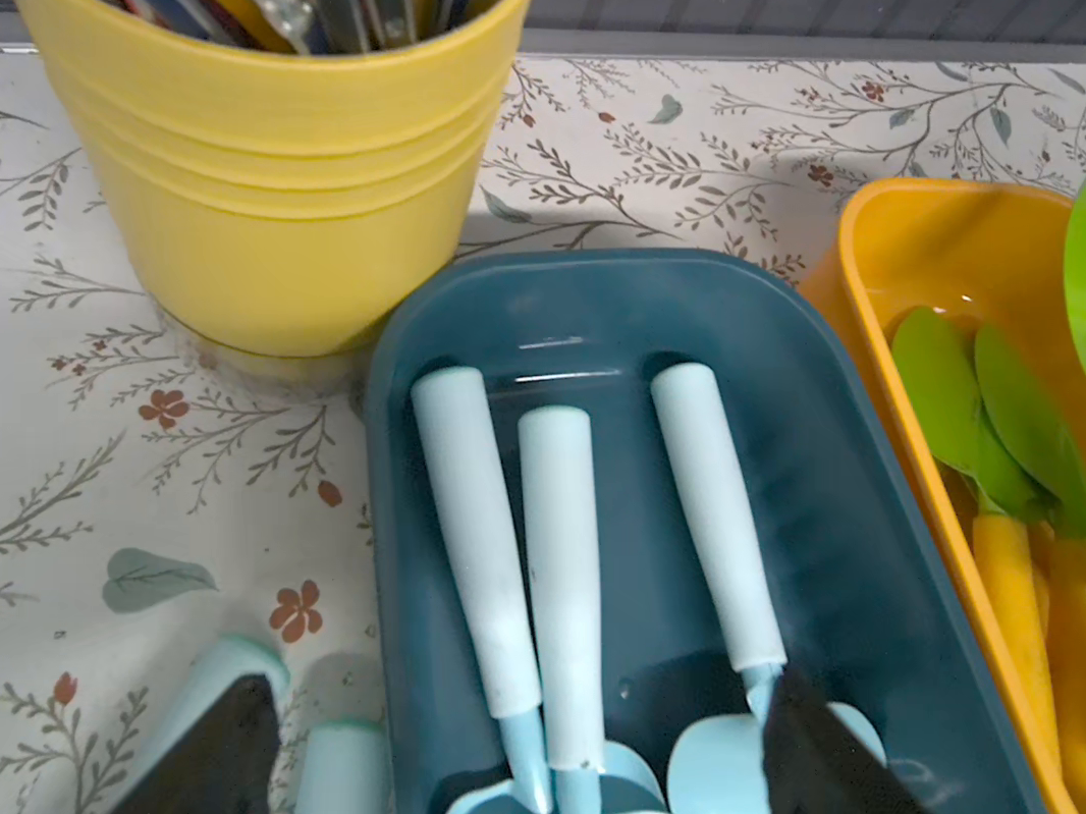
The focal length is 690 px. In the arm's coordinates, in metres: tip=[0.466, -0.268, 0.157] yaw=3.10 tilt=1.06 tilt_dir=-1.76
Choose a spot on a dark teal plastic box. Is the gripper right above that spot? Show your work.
Dark teal plastic box: at (594, 280)
Going straight down, the gripper lands at: (399, 752)
Gap right in the picture ≈ 0.049 m
Gap up in the picture ≈ 0.131 m
Picture right, in the arm's axes = (cos(yaw), sin(yaw)) = (cos(3.10), sin(3.10)) = (-0.999, 0.042)
Picture up, in the arm's axes = (-sin(yaw), cos(yaw)) = (-0.042, -0.999)
Move = gap right × picture right + gap up × picture up = 0.049 × (-0.999, 0.042) + 0.131 × (-0.042, -0.999) = (-0.054, -0.129) m
Target = tip + move = (0.466, -0.268) + (-0.054, -0.129) = (0.412, -0.397) m
Length of the move = √((-0.054)² + (-0.129)²) = 0.140 m
Lined up (within 0.02 m)? 0.140 ≥ 0.02, so no
